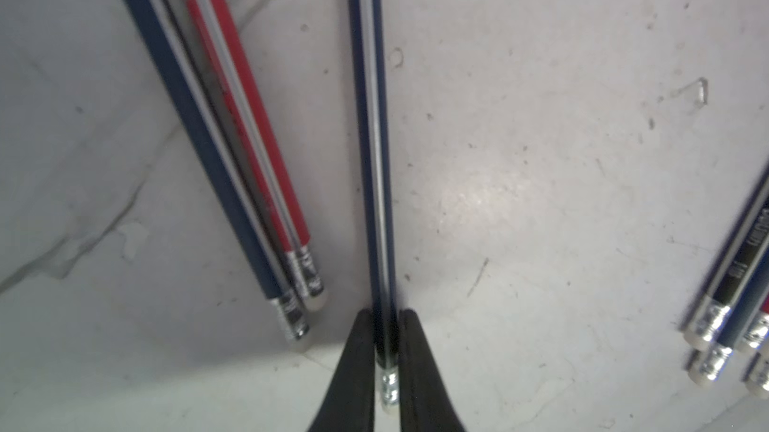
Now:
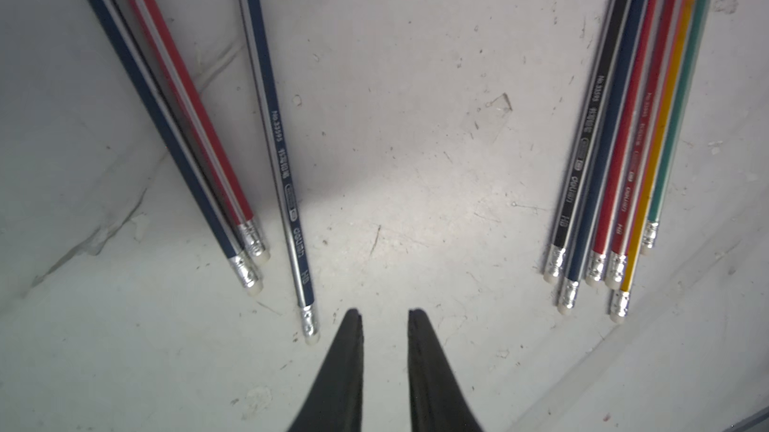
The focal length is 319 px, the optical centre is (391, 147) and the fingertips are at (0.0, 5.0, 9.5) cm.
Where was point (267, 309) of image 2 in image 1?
[315, 362]
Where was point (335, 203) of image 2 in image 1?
[431, 223]
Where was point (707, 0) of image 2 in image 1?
out of view
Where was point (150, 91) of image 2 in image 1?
[155, 13]
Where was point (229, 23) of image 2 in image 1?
out of view
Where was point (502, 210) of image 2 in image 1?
[654, 247]
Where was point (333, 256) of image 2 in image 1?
[417, 297]
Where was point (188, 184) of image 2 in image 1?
[211, 181]
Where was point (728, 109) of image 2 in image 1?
out of view
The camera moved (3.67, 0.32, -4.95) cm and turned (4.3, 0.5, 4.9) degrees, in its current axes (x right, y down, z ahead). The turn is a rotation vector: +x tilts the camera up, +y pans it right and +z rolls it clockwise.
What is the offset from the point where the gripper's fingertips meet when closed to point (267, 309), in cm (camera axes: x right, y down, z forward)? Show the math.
In image 1: (315, 362)
Lens distortion: small
With the camera's turn undone = (315, 362) rotated by (-4.3, -0.5, -4.9) degrees = (328, 406)
Disparity in y = 406 - 309 = 97 px
Pixels from centre = 406 - 147 = 259 px
Depth = (focal length × move down - pixels from centre × move ahead) / disparity = (319 × 0.32 - 259 × (-4.95)) / 97 = (102.08 - (-1282.05)) / 97 = 1384.13 / 97 = 14.3 cm
Right of the camera ≈ -5.5 cm
Down from the camera ≈ 6.7 cm
Offset = (right, down, depth) - fingertips = (-5.5, 6.7, 14.3) - (0.0, 5.0, 9.5) = (-5.5, 1.7, 4.8) cm
Between the fingers? no
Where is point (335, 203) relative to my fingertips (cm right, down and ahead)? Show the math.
In image 1: (431, 223)
Lens distortion: small
With the camera's turn undone = (431, 223) rotated by (-4.3, -0.5, -4.9) degrees = (436, 245)
Disparity in x = 436 - 335 = 101 px
Pixels from centre = 436 - 391 = 45 px
Depth = (focal length × move right - pixels from centre × move ahead) / disparity = (319 × 3.67 - 45 × (-4.95)) / 101 = (1170.73 - (-222.75)) / 101 = 1393.48 / 101 = 13.8 cm
Right of the camera = (x - centre x) × depth / focal length = (335 - 391) × 13.8 / 319 = -2.4 cm
Down from the camera = (y - centre y) × depth / focal length = (203 - 147) × 13.8 / 319 = 2.4 cm
Offset = (right, down, depth) - fingertips = (-2.4, 2.4, 13.8) - (0.0, 5.0, 9.5) = (-2.4, -2.6, 4.3) cm
Between the fingers? no
